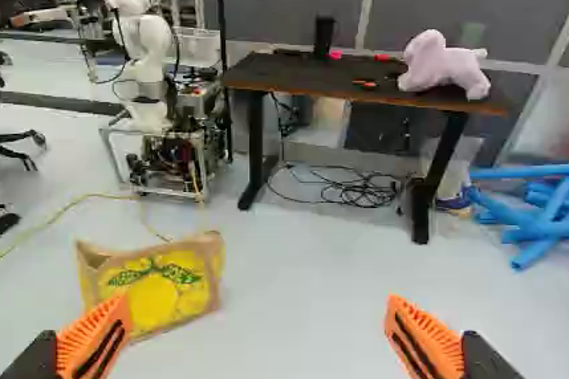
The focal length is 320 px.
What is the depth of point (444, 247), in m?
1.439
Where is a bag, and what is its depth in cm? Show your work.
Position in the image: (161, 285)
Endpoints: (81, 292), (218, 282)
Apparent span = √((218 − 81)² + (292 − 282)²) = 137 px
Actual span ≈ 42.5 cm
Depth = focal length × actual span ÷ apparent span = 320 × 42.5 ÷ 137 = 99.3 cm
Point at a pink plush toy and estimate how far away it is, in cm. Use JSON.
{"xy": [443, 62], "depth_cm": 106.8}
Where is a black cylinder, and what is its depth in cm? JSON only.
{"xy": [324, 36], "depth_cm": 143.2}
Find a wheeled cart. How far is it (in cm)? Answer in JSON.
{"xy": [171, 158], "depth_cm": 159.7}
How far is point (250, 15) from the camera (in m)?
1.582
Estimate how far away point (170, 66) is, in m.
1.343
